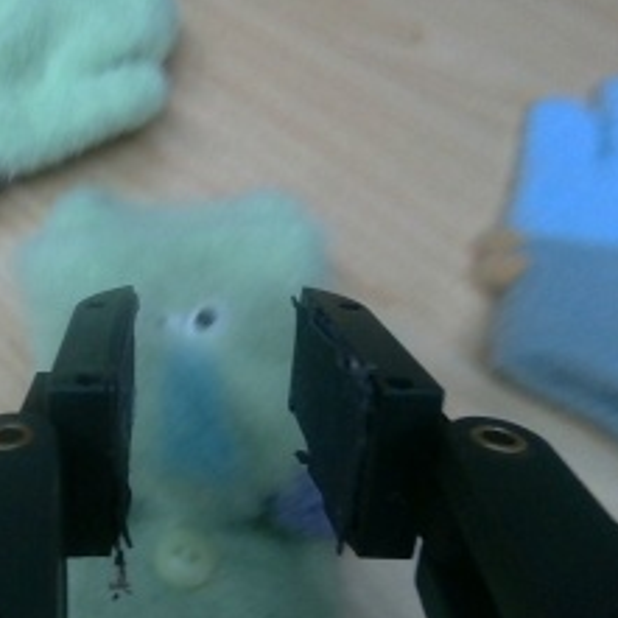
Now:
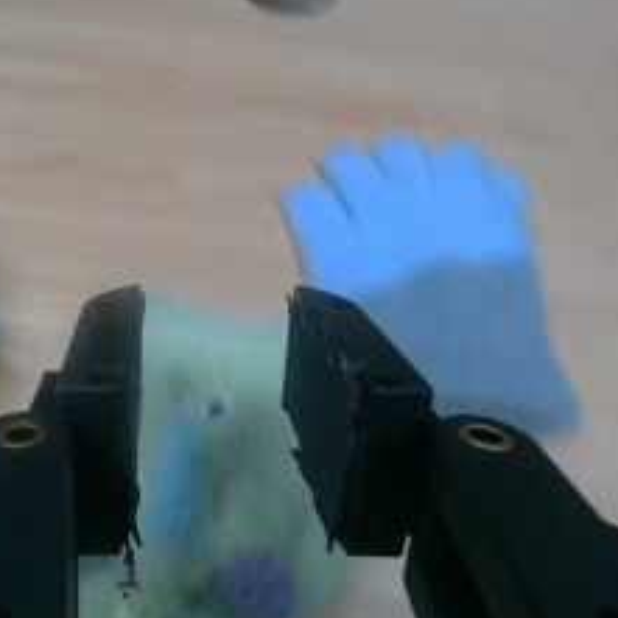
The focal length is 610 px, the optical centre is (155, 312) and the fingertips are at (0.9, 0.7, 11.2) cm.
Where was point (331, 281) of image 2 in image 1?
[536, 210]
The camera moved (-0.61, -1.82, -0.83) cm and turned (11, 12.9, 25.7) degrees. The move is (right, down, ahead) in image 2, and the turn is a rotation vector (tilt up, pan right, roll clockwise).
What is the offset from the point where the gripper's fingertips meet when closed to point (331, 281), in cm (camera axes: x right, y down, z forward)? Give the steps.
Match in image 1: (536, 210)
Lens distortion: small
Corrected for the turn = (536, 210) rotated by (-11, -12.9, -25.7) degrees = (316, 221)
Shift in y = 221 − 281 = -60 px
Pixels from centre = 221 − 312 = -91 px
Depth = (focal length × move down − pixels from centre × move ahead) / shift = (610 × (-1.82) − (-91) × (-0.83)) / (-60) = (-1110.2 − 75.53) / (-60) = -1185.73 / (-60) = 19.8 cm
Right of the camera = (x − centre x) × depth / focal length = (331 − 155) × 19.8 / 610 = 5.7 cm
Down from the camera = (y − centre y) × depth / focal length = (281 − 312) × 19.8 / 610 = -1.0 cm
Offset = (right, down, depth) − fingertips = (5.7, -1.0, 19.8) − (0.9, 0.7, 11.2) = (4.8, -1.7, 8.6) cm
Between the fingers? no
